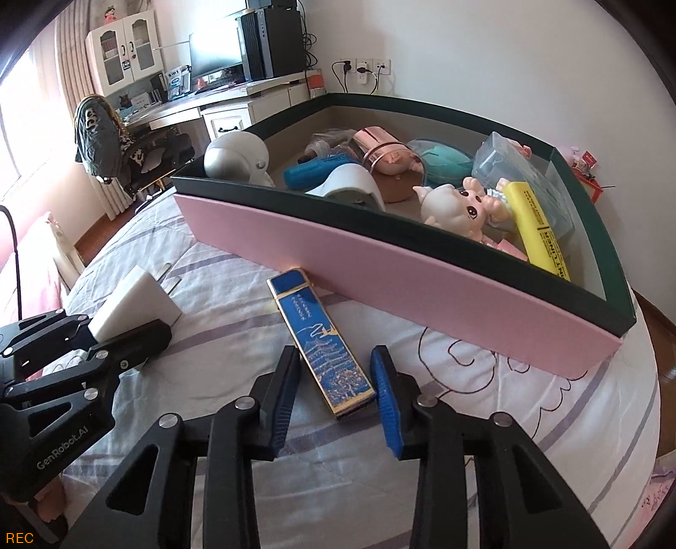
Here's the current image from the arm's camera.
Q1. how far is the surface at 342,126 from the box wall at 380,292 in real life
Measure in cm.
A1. 25.8

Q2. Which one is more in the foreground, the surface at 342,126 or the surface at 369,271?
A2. surface at 369,271

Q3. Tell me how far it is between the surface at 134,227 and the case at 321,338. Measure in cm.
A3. 23.4

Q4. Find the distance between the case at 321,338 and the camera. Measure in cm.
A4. 11.5

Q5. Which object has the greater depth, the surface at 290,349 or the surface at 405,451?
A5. surface at 290,349

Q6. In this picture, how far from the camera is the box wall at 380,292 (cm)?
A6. 12.3

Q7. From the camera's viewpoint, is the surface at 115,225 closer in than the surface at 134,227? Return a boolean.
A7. false

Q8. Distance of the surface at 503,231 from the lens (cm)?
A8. 12.8

